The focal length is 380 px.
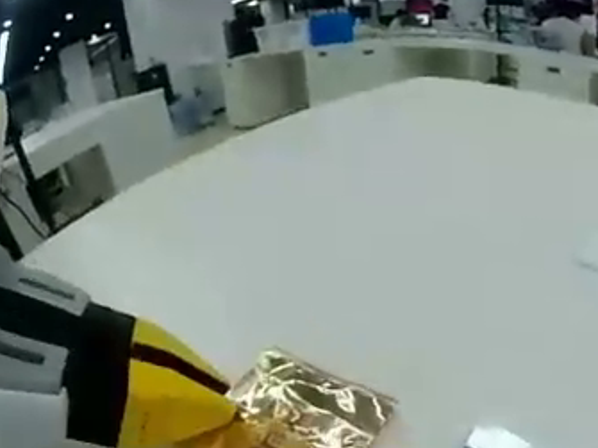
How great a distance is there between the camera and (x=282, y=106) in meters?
3.43

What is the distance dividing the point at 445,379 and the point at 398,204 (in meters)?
0.16

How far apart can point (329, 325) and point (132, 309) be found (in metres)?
0.13

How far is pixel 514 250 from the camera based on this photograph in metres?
0.21

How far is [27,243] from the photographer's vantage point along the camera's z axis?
4.587ft

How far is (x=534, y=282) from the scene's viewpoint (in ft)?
0.59

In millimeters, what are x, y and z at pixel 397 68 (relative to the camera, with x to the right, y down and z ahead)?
(584, -1015, 2221)

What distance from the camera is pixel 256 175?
380mm

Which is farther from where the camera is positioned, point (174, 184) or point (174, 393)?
point (174, 184)

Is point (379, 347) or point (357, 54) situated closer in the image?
point (379, 347)

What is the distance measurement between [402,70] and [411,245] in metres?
2.35

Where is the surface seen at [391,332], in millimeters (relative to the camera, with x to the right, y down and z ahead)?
(44, 51, 170)

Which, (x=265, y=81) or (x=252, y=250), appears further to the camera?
(x=265, y=81)

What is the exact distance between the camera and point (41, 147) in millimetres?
1396

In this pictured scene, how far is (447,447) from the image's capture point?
0.11m

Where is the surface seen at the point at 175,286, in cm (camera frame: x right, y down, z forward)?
(-8.1, 3.8, 23.5)

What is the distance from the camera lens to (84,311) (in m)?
0.12

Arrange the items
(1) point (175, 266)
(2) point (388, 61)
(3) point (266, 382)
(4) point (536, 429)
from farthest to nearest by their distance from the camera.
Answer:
(2) point (388, 61)
(1) point (175, 266)
(3) point (266, 382)
(4) point (536, 429)

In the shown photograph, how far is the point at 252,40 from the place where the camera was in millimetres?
3216

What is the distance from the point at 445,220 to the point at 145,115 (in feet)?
5.99

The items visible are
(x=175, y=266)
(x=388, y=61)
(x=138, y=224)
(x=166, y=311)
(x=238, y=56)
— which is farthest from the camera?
(x=238, y=56)

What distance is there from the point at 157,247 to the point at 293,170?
15.4 cm

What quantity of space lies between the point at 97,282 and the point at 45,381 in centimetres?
18.8
